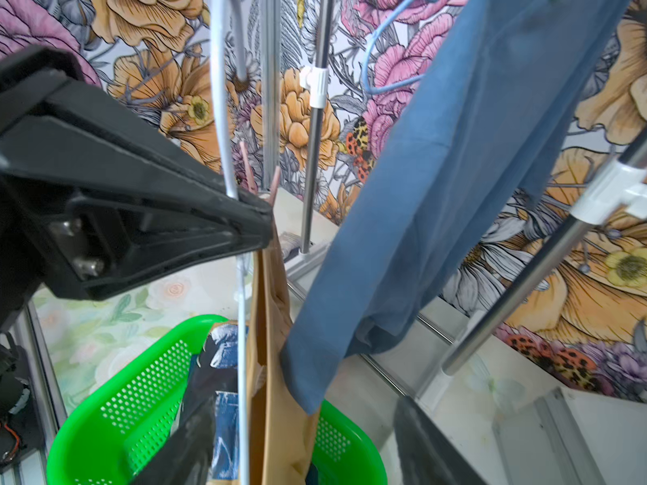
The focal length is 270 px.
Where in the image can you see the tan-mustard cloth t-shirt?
[269,336]

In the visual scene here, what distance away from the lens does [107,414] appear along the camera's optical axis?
34.8 cm

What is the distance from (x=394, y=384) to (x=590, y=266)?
37.1 centimetres

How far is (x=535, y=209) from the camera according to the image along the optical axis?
0.497 m

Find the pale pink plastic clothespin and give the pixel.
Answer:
(275, 182)

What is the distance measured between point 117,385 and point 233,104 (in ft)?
2.259

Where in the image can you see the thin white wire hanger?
(241, 369)

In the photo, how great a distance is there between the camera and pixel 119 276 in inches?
4.15

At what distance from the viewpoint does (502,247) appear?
555mm

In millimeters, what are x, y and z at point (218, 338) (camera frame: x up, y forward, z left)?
(-135, 394, 158)

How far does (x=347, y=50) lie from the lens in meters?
0.627

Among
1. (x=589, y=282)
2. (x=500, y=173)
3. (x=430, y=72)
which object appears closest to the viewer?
(x=430, y=72)

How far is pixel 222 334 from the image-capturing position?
1.308 ft

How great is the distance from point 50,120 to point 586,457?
0.531 meters

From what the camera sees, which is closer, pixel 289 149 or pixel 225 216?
pixel 225 216

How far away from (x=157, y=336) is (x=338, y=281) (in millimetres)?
491

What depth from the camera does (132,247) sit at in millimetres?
108

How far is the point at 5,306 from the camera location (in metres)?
0.089

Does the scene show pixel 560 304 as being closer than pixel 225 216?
No

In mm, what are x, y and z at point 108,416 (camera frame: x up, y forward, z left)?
(-227, 350, 299)
